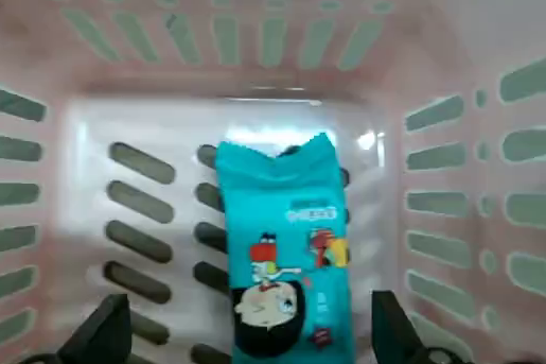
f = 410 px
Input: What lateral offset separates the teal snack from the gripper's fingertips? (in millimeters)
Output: 15 millimeters right
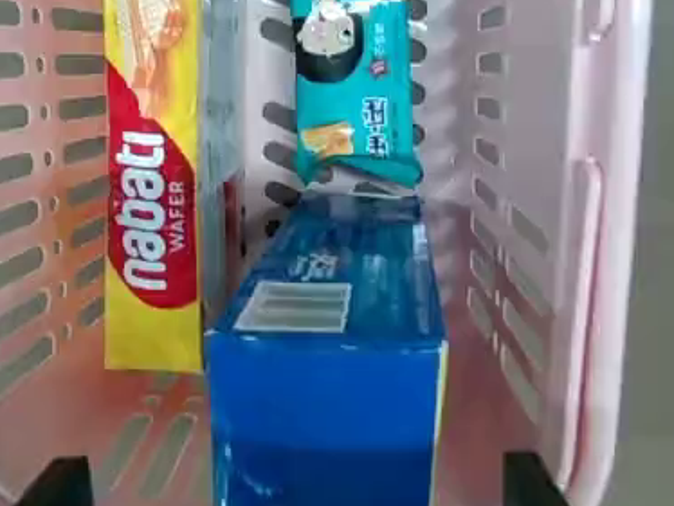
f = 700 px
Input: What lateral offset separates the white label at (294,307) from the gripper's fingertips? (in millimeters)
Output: 4 millimeters left
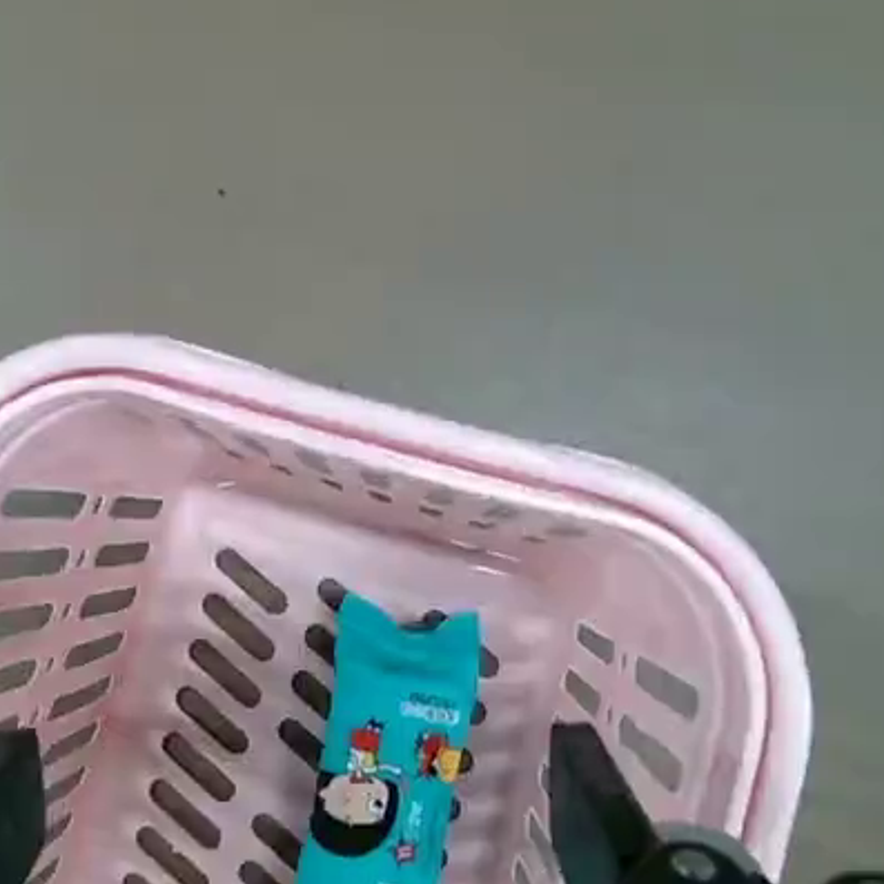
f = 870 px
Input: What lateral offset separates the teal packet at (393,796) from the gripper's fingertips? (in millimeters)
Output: 22 millimeters right
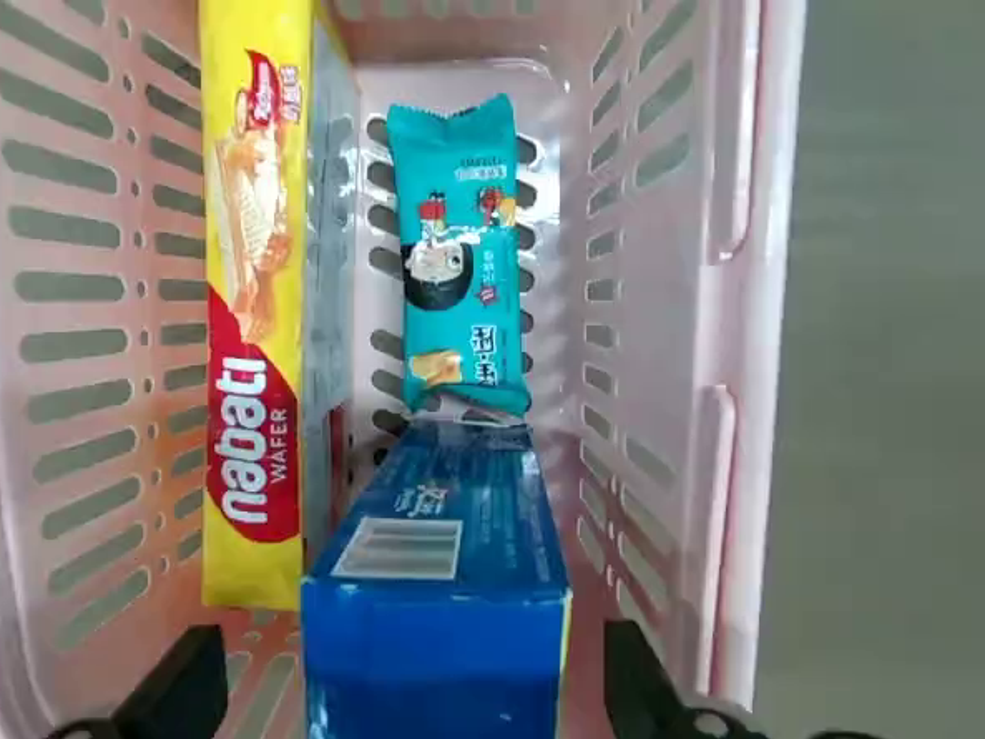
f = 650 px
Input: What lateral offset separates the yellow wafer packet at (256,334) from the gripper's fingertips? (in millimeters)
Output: 53 millimeters left
